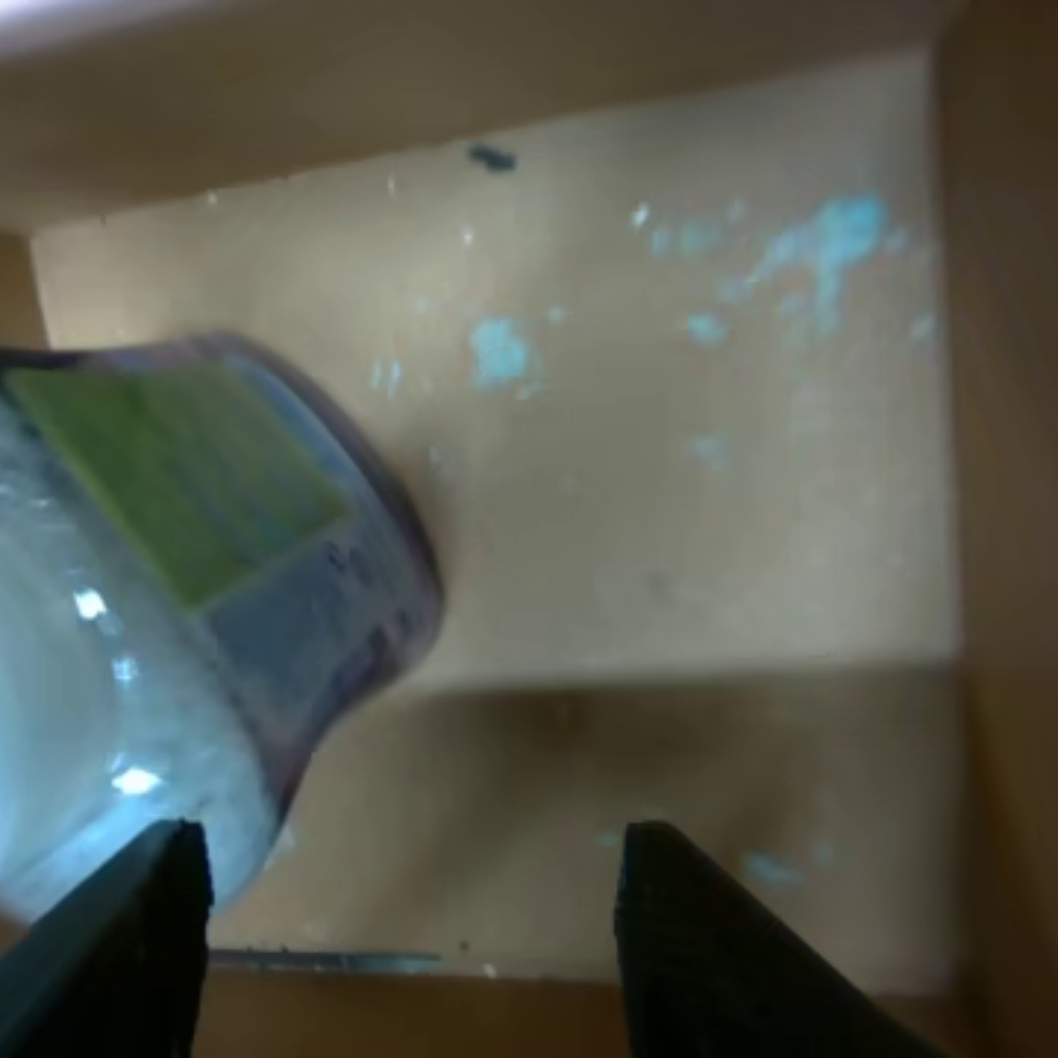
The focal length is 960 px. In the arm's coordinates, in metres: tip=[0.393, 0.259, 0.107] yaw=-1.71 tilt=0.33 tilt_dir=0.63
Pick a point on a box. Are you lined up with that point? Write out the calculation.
Box: at (736, 277)
Going straight down, the gripper lands at: (520, 594)
Offset right in the image ≈ 0.039 m
Offset up in the image ≈ 0.063 m
Image right, in the arm's axes = (cos(yaw), sin(yaw)) = (cos(-1.71), sin(-1.71)) = (-0.139, -0.990)
Image up, in the arm's axes = (-sin(yaw), cos(yaw)) = (0.990, -0.139)
Move = offset right × image right + offset up × image up = 0.039 × (-0.139, -0.990) + 0.063 × (0.990, -0.139) = (0.057, -0.047) m
Target = tip + move = (0.393, 0.259) + (0.057, -0.047) = (0.450, 0.212) m
Length of the move = √(0.057² + (-0.047)²) = 0.074 m
Lined up (within 0.02 m)? 0.074 ≥ 0.02, so no
